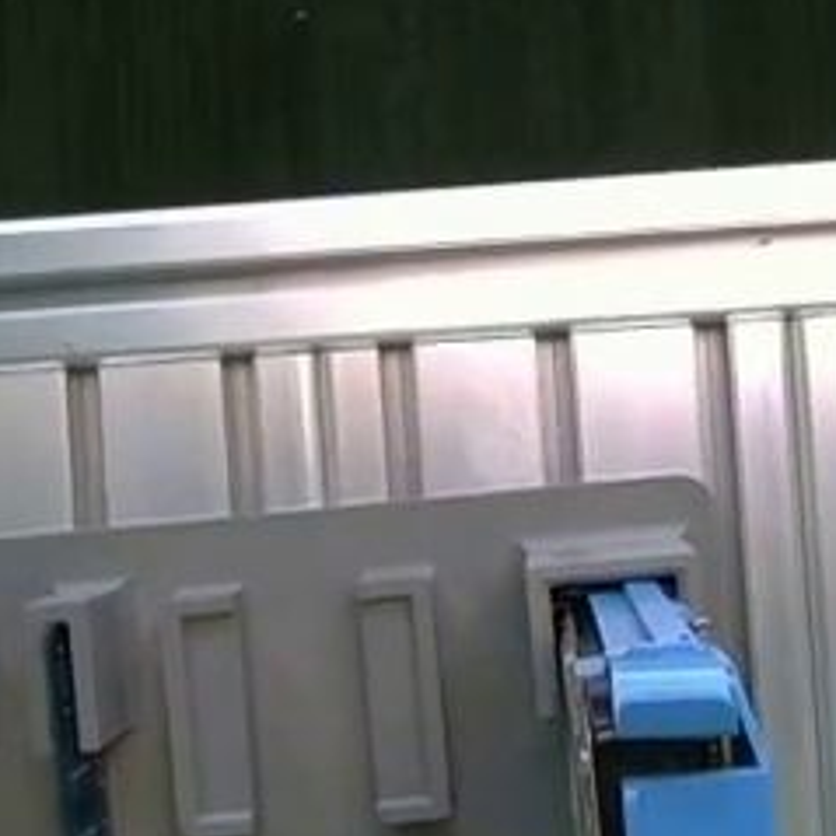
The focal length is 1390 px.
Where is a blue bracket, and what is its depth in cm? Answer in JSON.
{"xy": [694, 806], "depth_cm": 18.8}
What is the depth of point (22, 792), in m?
0.335
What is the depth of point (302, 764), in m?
0.333
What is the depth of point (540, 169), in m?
1.116
